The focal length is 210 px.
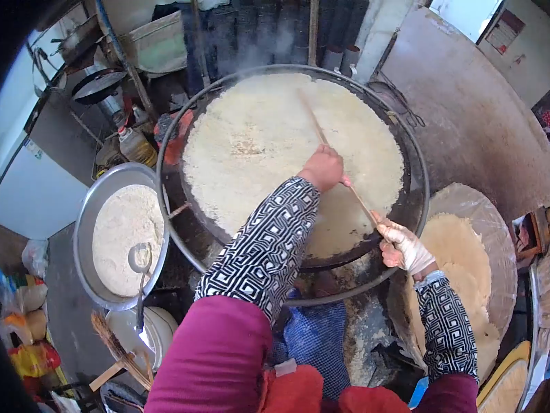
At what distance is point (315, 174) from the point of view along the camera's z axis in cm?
39.9

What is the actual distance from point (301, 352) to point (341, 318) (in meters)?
0.15

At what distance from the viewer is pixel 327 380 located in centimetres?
34.7

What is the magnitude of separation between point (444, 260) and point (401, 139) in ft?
1.67

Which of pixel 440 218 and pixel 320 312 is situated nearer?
pixel 320 312

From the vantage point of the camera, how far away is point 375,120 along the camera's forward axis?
0.56m

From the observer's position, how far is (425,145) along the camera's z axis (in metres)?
0.91

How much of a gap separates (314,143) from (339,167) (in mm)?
128

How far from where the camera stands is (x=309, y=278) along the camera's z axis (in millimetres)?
883

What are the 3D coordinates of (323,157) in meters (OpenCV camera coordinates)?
(0.099, -0.103, 0.427)

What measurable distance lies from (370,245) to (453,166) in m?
0.84

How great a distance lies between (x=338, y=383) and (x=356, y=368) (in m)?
0.59

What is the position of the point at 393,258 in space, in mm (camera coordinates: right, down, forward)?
(235, 103, 365)

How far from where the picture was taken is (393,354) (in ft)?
2.25

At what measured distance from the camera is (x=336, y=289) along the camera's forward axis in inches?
34.84

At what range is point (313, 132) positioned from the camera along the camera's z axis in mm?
538

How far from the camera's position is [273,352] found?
49.3 cm

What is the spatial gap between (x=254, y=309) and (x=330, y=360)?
328 millimetres

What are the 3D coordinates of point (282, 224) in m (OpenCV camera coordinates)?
(0.010, 0.025, 0.306)
